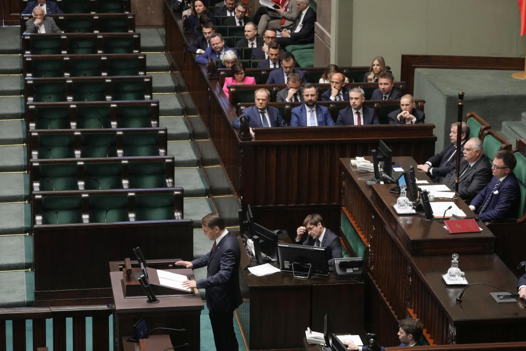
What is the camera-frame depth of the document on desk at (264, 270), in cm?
1125.8
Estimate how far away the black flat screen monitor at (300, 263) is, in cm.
1102.3
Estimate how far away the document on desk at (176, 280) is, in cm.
971.9
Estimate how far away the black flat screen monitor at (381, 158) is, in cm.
1153.1
